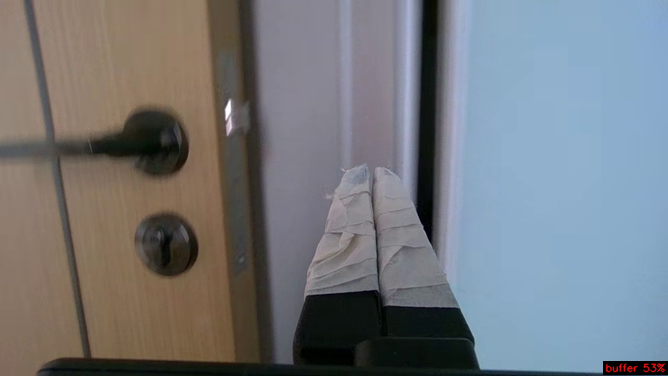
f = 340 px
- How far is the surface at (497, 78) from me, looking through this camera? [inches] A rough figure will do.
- I'd say 13 inches.
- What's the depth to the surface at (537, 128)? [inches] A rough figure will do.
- About 13 inches.
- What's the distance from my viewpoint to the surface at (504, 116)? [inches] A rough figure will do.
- 13 inches, roughly.
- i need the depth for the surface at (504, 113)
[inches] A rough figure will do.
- 13 inches.
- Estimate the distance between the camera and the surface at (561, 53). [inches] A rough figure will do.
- 13 inches, roughly.
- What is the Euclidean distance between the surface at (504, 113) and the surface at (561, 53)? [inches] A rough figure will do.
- Close to 3 inches.
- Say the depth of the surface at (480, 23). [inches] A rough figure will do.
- About 13 inches.
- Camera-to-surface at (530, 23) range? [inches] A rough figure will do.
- Close to 13 inches.
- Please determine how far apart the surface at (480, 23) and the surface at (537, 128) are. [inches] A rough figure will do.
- Looks like 5 inches.
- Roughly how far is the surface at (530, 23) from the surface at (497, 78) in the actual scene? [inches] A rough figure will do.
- About 2 inches, straight-line.
